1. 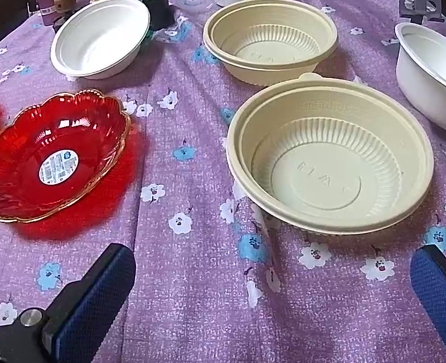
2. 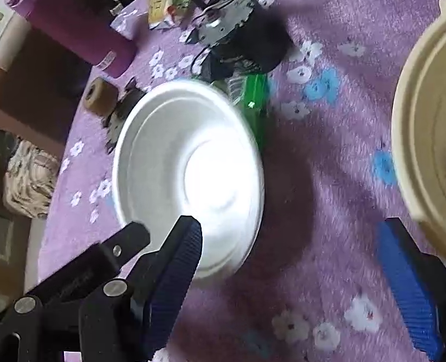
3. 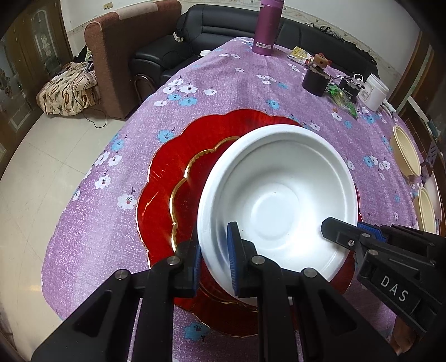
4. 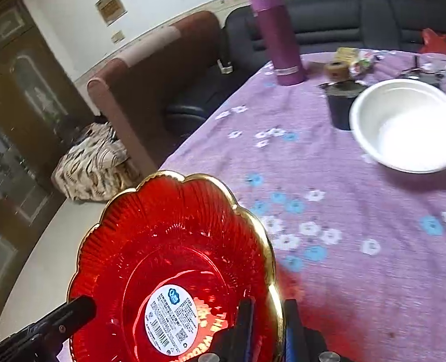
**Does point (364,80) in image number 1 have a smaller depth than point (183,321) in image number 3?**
no

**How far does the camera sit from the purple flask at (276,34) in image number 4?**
464 mm

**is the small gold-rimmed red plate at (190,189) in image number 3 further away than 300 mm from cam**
no

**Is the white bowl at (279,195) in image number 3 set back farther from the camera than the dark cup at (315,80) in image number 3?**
no

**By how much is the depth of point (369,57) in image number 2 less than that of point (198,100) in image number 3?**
35 mm

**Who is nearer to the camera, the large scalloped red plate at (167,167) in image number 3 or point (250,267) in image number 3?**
point (250,267) in image number 3

